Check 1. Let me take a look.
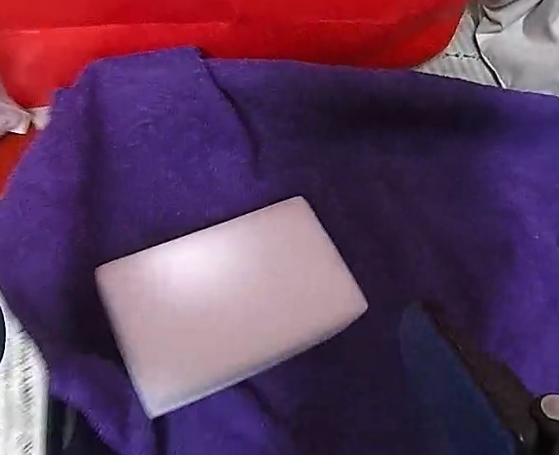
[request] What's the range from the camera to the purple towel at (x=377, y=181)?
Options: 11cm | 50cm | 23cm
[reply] 23cm
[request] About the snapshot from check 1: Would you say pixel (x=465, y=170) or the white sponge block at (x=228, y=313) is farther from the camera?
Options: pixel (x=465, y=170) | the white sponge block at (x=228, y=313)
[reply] pixel (x=465, y=170)
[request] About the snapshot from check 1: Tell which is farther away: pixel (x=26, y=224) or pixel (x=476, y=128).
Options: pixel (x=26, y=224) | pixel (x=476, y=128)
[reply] pixel (x=476, y=128)
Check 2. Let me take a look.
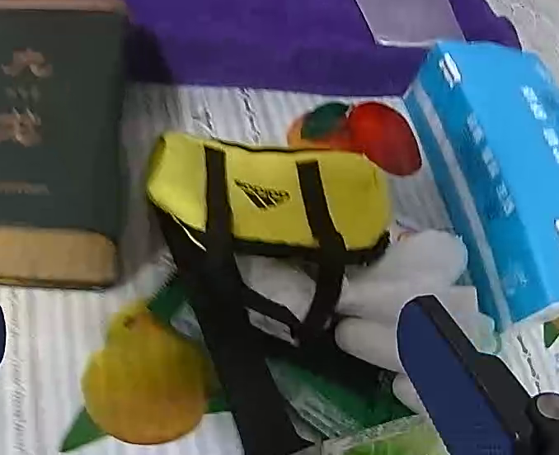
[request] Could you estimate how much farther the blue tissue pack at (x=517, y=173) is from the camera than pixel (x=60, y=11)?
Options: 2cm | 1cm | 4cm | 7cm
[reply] 4cm
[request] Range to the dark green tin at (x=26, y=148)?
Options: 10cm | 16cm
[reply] 16cm
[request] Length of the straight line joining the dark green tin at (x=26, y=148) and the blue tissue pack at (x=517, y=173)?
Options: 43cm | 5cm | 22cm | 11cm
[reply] 22cm
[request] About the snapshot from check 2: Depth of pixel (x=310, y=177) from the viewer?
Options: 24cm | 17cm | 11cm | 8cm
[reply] 24cm
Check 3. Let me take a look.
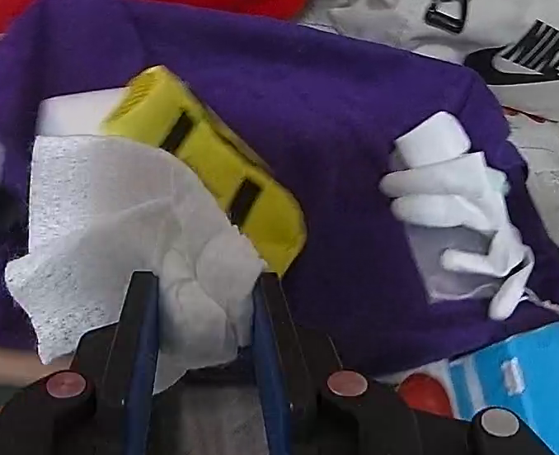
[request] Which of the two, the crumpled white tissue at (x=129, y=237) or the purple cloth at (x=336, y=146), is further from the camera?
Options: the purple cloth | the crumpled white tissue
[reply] the purple cloth
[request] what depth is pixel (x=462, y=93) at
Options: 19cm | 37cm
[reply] 37cm
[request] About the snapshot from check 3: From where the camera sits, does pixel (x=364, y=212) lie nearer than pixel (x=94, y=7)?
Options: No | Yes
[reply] No
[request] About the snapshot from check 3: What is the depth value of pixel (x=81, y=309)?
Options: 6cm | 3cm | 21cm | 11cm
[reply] 11cm
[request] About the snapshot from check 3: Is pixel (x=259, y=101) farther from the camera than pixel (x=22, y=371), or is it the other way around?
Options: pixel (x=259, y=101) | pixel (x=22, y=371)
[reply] pixel (x=259, y=101)
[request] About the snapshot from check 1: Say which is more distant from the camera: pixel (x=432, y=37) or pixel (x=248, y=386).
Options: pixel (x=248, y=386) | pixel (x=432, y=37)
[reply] pixel (x=432, y=37)
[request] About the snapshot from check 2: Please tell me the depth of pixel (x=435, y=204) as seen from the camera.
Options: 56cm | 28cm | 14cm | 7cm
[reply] 28cm
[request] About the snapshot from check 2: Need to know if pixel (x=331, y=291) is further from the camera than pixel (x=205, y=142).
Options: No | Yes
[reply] No
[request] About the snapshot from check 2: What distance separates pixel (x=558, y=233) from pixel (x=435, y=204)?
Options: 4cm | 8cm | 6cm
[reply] 8cm
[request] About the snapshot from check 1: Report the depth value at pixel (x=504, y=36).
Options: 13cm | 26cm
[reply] 26cm
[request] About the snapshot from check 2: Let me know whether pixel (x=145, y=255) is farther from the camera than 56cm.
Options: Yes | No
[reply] No
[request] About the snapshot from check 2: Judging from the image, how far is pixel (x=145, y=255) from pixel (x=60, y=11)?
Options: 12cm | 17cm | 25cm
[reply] 12cm
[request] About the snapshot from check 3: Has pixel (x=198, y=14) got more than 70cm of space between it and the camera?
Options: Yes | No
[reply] No
